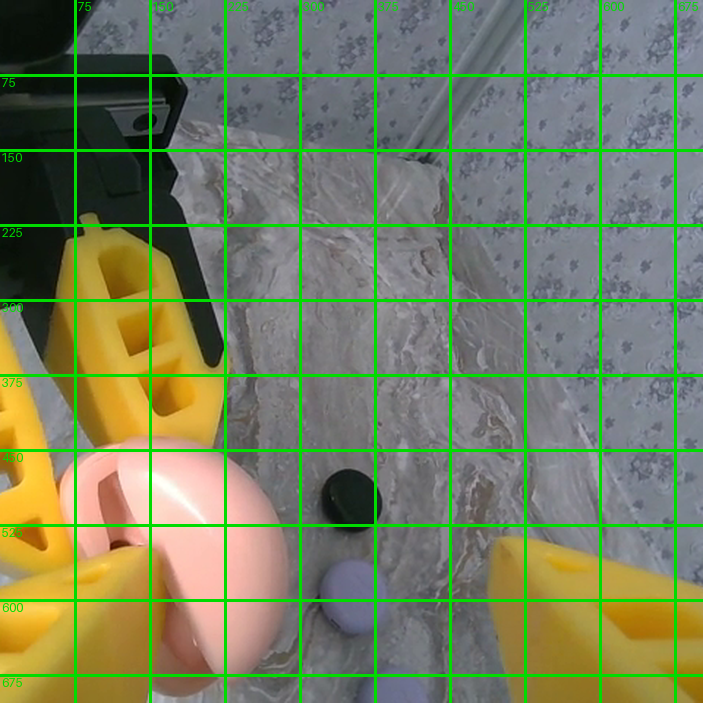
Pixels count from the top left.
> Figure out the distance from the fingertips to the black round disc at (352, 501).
35.3 cm
